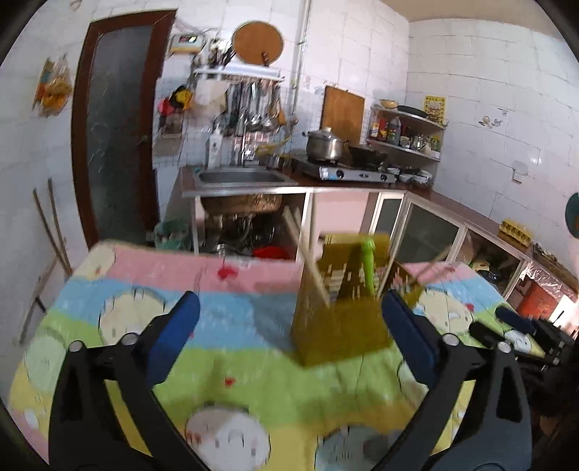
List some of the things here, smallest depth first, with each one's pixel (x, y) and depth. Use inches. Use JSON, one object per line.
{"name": "yellow plastic basket", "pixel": [353, 325], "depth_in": 9.4}
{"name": "green plastic utensil", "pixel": [368, 246], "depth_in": 10.8}
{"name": "metal sink", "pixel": [232, 176], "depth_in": 44.8}
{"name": "gas stove", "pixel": [329, 171], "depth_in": 48.4}
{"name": "white soap bottle", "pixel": [214, 141], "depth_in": 50.1}
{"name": "silver cooking pot", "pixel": [322, 145], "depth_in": 50.5}
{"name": "rectangular wooden cutting board", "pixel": [342, 111], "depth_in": 63.7}

